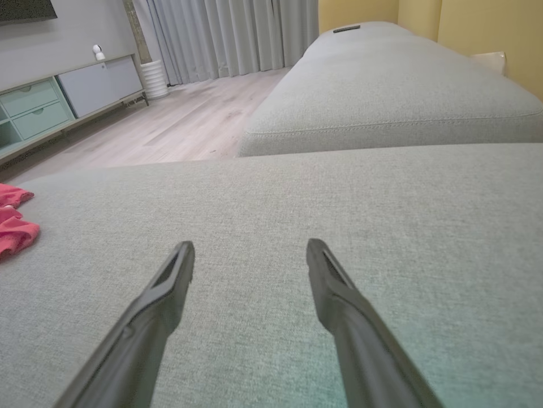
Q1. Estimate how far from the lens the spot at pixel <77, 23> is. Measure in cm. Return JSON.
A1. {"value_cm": 249.1}

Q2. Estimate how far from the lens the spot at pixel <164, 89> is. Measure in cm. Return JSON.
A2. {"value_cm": 322.3}

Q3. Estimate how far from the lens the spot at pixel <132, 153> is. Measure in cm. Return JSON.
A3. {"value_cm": 166.5}

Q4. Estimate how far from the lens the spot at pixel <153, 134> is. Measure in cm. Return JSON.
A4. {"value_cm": 194.5}

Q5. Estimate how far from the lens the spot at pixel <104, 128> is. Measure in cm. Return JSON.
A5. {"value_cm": 238.5}

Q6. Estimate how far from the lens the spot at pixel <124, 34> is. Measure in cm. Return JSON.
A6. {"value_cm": 306.2}

